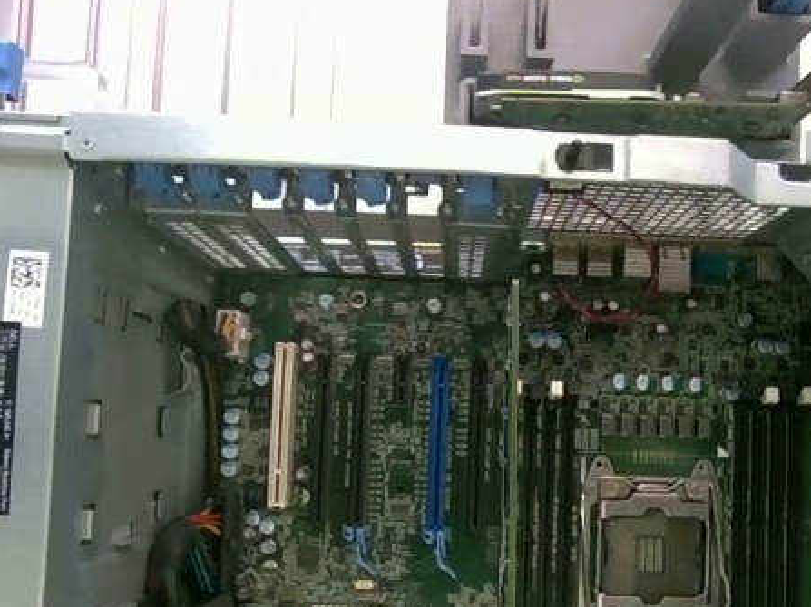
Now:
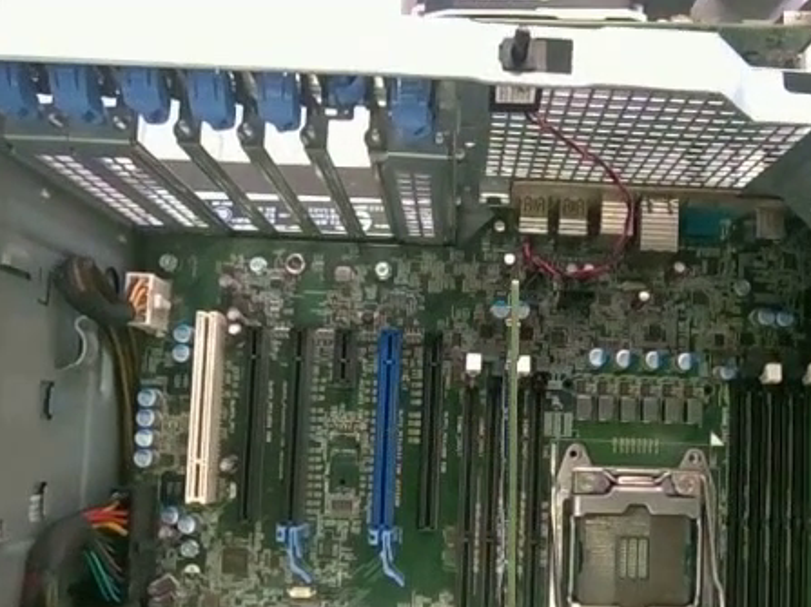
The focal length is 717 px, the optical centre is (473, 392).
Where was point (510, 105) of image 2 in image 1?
[560, 190]
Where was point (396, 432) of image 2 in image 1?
[446, 445]
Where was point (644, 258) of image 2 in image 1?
[661, 296]
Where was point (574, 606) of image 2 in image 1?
[600, 595]
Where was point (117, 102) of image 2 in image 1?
[236, 182]
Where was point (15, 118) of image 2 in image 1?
[156, 196]
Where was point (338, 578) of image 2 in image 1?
[396, 572]
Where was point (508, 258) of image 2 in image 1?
[544, 295]
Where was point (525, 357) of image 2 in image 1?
[558, 382]
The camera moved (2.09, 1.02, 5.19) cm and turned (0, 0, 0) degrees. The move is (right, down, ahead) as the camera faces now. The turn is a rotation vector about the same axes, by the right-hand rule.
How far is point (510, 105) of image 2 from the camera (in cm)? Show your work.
Match in image 1: (560, 190)
Lens distortion: small
Without the rotation = (560, 190) rotated by (0, 0, 0) degrees = (560, 190)
Parallax in y = 190 − 105 = 85 px
Pixels from centre = 190 − 392 = -202 px
Depth = (focal length × move down − pixels from centre × move ahead) / parallax = (717 × 1.02 − (-202) × 5.19) / 85 = (731.34 − (-1048.38)) / 85 = 1779.72 / 85 = 20.9 cm
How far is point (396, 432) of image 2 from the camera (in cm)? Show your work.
Match in image 1: (446, 445)
Lens distortion: small
Without the rotation = (446, 445) rotated by (0, 0, 0) degrees = (446, 445)
Parallax in x = 446 − 396 = 50 px
Pixels from centre = 446 − 473 = -27 px
Depth = (focal length × move right − pixels from centre × move ahead) / parallax = (717 × 2.09 − (-27) × 5.19) / 50 = (1498.53 − (-140.13)) / 50 = 1638.66 / 50 = 32.8 cm
